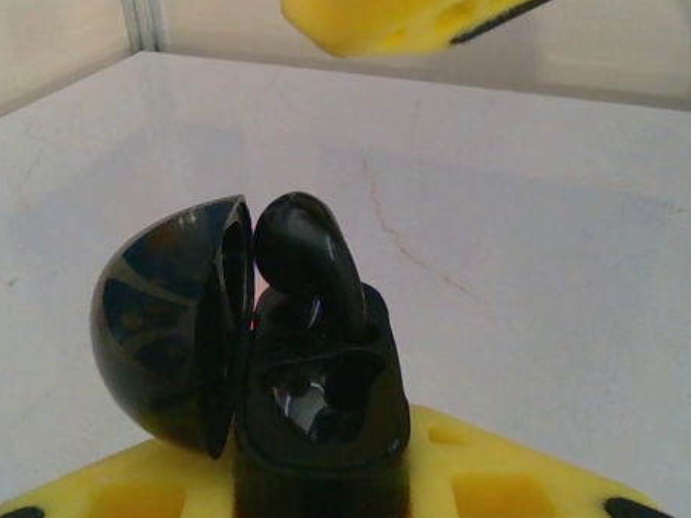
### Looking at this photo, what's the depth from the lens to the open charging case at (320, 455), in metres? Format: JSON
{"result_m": 0.064}

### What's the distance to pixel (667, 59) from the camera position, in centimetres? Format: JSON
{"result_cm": 57.5}

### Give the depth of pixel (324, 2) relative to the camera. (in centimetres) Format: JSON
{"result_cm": 10.1}

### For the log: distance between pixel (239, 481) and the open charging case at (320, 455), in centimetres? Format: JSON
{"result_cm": 1.0}

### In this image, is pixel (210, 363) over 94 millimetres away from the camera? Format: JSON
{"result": false}

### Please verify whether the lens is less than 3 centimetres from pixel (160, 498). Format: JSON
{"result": false}

